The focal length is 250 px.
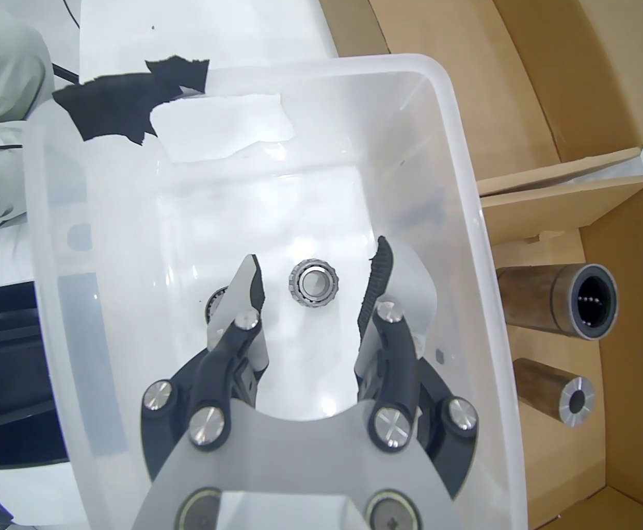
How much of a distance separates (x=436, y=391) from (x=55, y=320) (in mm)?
141

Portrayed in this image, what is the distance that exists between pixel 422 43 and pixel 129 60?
0.869ft

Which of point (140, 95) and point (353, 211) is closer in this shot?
point (140, 95)

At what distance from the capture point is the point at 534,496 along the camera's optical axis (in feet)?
0.715

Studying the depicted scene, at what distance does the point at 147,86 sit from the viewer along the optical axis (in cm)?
9.6

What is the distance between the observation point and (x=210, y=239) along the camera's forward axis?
18.9cm

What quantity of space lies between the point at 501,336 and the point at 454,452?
7.3 cm

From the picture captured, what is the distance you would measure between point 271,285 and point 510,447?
16.9cm

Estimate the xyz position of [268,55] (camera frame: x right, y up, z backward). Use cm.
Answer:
(-4.7, 18.3, -20.2)

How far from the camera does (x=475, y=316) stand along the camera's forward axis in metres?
0.122

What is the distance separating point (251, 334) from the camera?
0.273ft

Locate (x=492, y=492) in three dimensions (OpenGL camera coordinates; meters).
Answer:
(0.094, -0.125, -0.129)

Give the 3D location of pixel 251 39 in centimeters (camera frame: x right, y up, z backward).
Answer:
(-6.2, 19.9, -20.1)

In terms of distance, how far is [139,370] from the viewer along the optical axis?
177 millimetres

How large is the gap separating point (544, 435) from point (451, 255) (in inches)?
9.30

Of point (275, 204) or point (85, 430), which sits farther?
point (275, 204)

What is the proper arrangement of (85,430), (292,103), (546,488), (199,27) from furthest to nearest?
1. (546,488)
2. (199,27)
3. (292,103)
4. (85,430)

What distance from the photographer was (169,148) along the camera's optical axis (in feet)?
0.443

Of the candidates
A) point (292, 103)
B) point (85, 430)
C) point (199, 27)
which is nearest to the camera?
point (85, 430)

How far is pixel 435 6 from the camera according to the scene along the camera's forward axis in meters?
0.224

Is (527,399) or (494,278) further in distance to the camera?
(527,399)

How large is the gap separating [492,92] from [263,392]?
1.120ft

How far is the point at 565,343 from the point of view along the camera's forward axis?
0.742 ft
